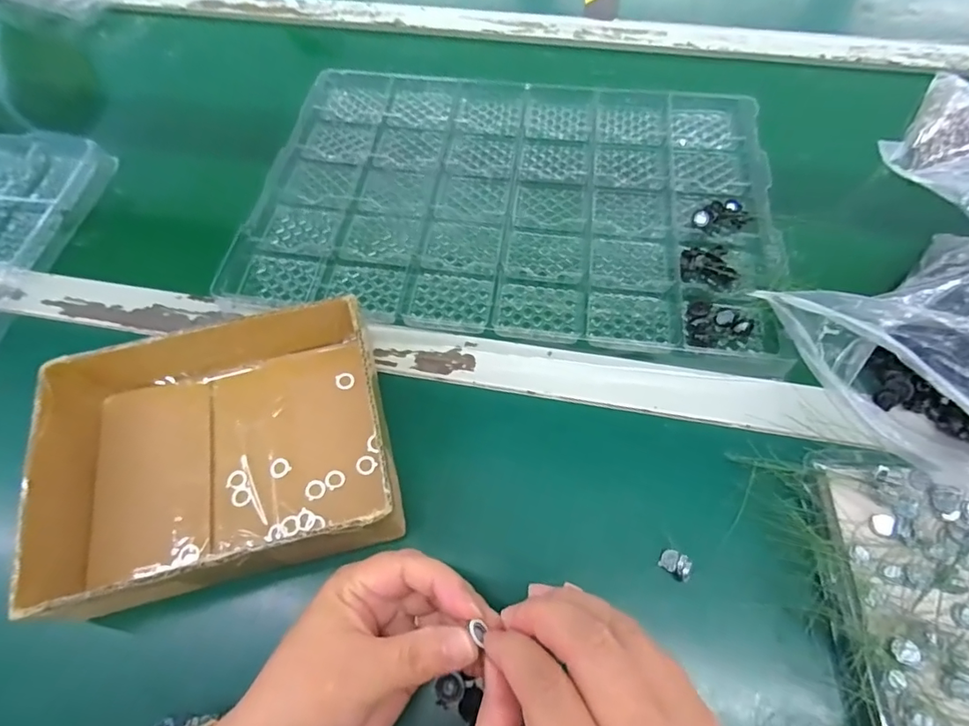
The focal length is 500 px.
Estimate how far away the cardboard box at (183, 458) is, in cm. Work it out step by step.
Opposite edges: (19, 505), (386, 423)
Actual span ≈ 24.1 cm
Apparent span = √((386 - 19)² + (505 - 423)²) = 376 px
Distance from the camera = focal length × actual span / apparent span = 500 × 24.1 / 376 = 32.0 cm
